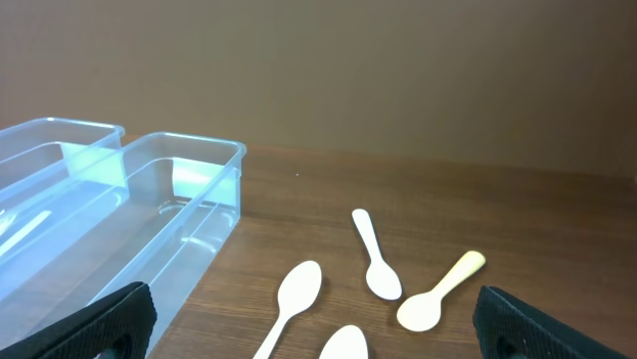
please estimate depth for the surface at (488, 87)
Approx. 55.3 cm
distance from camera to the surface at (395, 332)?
Approx. 29.8 cm
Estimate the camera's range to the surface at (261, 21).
Approx. 52.5 cm
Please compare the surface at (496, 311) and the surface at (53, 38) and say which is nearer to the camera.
The surface at (496, 311)
